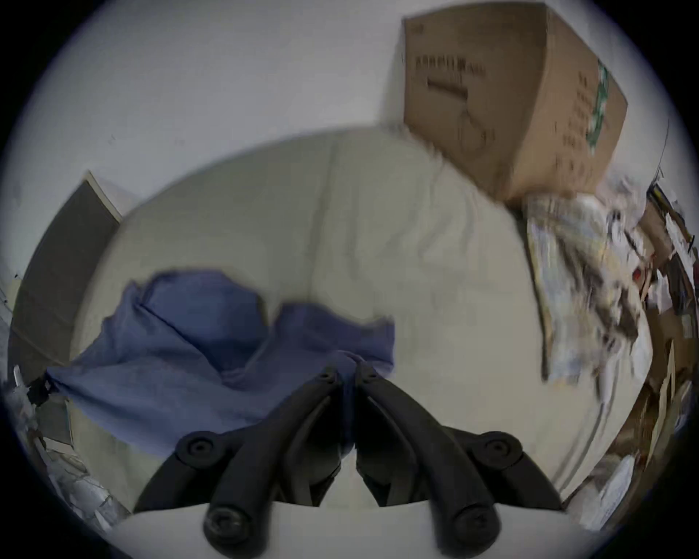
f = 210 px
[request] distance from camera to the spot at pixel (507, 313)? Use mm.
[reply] 217 mm
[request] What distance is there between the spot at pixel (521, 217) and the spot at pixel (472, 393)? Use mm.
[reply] 349 mm
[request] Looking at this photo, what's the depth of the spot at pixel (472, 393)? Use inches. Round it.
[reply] 7 in
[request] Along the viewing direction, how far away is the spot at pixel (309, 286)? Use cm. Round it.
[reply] 26 cm
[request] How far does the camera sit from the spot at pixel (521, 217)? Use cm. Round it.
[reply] 31 cm
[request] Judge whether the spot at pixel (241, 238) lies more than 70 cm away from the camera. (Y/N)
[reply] N
